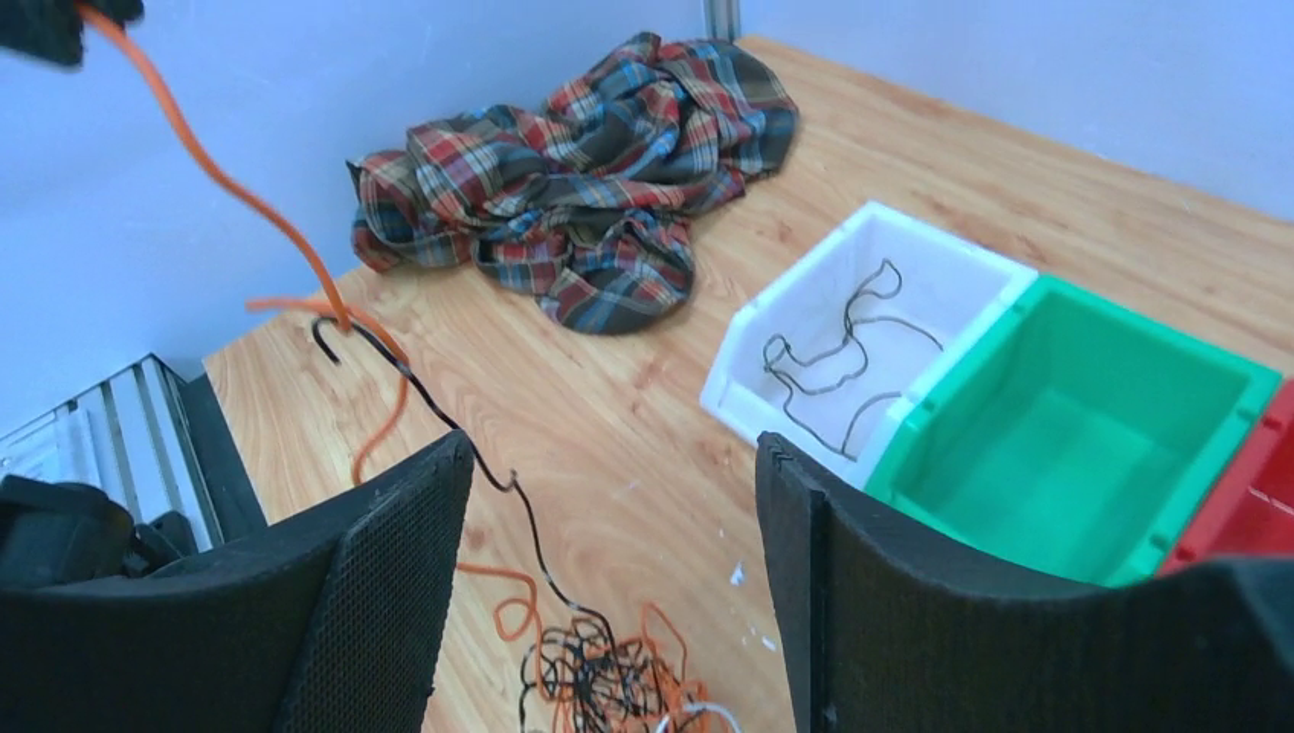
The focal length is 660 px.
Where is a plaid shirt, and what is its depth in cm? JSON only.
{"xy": [554, 194], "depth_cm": 54.0}
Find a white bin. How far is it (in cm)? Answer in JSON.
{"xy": [820, 382], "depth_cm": 45.9}
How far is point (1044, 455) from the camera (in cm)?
39.8
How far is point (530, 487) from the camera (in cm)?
45.4
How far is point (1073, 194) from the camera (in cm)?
53.4
